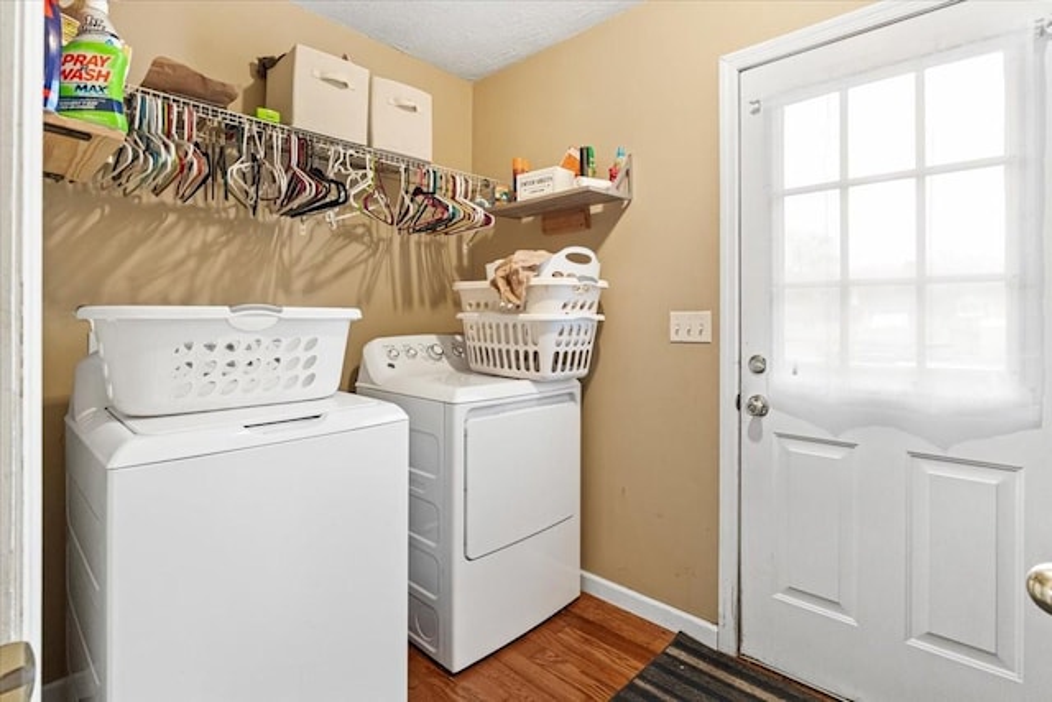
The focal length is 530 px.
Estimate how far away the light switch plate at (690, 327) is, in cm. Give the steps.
Edges: (668, 327), (712, 327)
Actual span: about 16.4 cm
Span in pixels = 712 - 668 = 44 px
Depth = focal length * actual span / span in pixels = 530 * 16.4 / 44 = 197.5 cm
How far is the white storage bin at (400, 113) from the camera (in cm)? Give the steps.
Edges: (372, 76), (430, 160)
Actual span: about 38.8 cm
Span in pixels = sqrt((430 - 372)^2 + (160 - 76)^2) = 102 px
Depth = focal length * actual span / span in pixels = 530 * 38.8 / 102 = 201.6 cm
